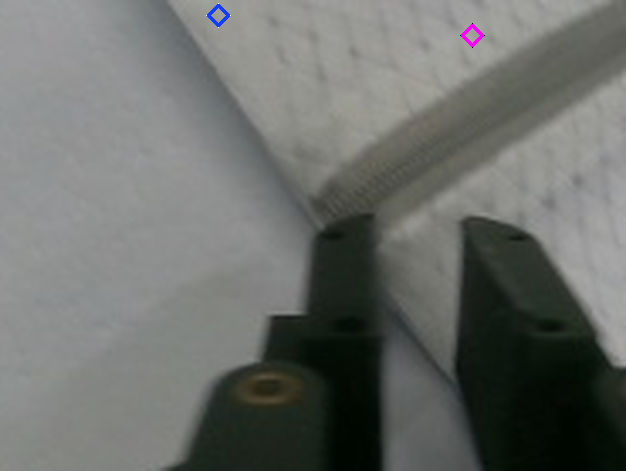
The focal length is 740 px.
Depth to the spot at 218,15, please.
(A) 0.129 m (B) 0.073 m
(A)
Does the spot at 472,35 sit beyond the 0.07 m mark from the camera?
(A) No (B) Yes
(B)
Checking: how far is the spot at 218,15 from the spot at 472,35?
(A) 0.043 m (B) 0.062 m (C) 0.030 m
(A)
